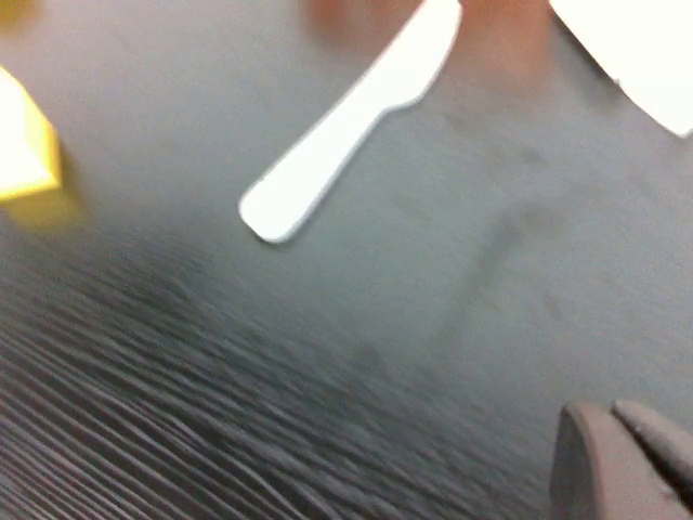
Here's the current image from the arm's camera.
Q: Distance of the surface at <388, 49> from the lens? Report lengths in millimetres.
A: About 355mm from the camera.
Q: Looking from the camera, how much further away is the surface at <601, 172> than the surface at <329, 456>? Report lengths in millimetres.
A: Just about 48mm.
Q: Determine the distance from the surface at <158, 340> to the surface at <218, 359>. Report lengths in millimetres.
A: Around 29mm.
Q: Tell me the distance from the viewpoint to the surface at <158, 340>. Report lengths in millimetres.
A: Roughly 292mm from the viewpoint.
Q: What's the camera depth reading for the surface at <120, 273>? Report lengths in millimetres.
A: The surface at <120, 273> sits about 308mm away.
Q: Camera-to-surface at <212, 135> range? Report lengths in millimetres.
A: That's 338mm.
Q: Length of the straight line joining the surface at <120, 273> and the surface at <329, 456>? Report lengths in millimetres.
A: Best guess: 130mm.
Q: The surface at <218, 359> is how far from the camera? Report lengths in millimetres.
A: Approximately 286mm.
